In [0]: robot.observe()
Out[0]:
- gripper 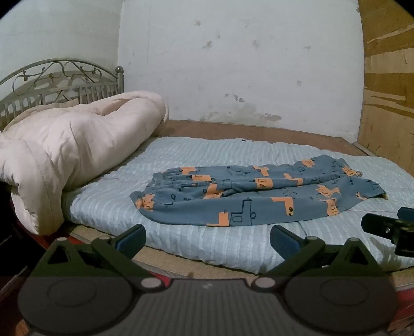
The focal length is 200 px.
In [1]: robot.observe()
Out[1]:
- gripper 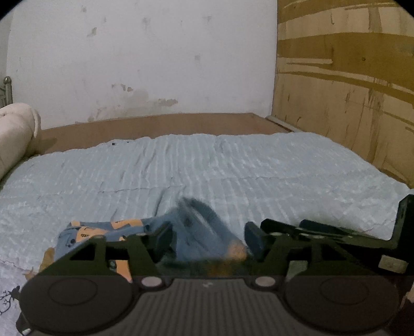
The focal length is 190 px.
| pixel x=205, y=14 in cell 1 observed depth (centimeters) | 106 |
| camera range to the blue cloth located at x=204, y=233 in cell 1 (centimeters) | 23 |
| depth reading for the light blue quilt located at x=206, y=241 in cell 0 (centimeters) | 27 |
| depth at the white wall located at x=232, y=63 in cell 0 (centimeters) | 144 |
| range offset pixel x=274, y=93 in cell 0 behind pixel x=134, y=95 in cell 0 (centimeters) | 48 |
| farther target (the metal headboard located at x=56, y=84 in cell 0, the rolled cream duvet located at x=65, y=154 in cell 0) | metal headboard |
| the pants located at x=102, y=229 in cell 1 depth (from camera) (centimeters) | 21 |
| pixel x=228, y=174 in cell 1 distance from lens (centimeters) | 39 |
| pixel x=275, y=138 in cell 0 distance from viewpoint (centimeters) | 118 |
